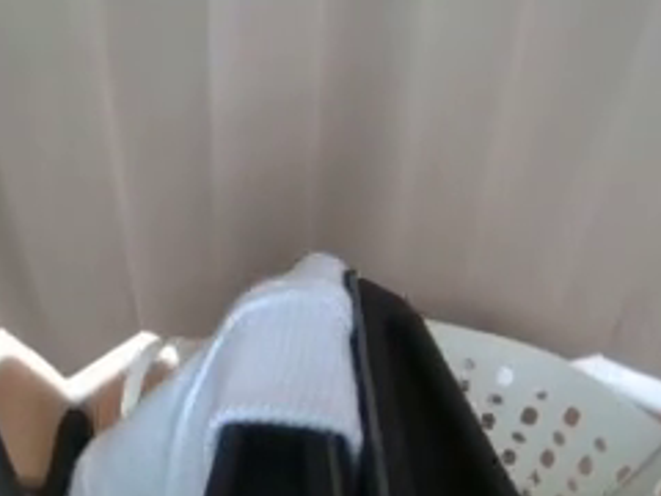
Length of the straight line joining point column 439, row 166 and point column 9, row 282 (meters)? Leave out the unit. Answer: 0.534
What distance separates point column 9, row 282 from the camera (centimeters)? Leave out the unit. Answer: 107.5
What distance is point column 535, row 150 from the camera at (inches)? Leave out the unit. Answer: 35.8
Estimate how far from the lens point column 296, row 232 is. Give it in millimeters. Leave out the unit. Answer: 1022
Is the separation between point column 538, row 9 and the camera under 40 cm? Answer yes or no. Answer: No.
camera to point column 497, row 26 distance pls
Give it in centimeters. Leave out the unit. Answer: 81.5
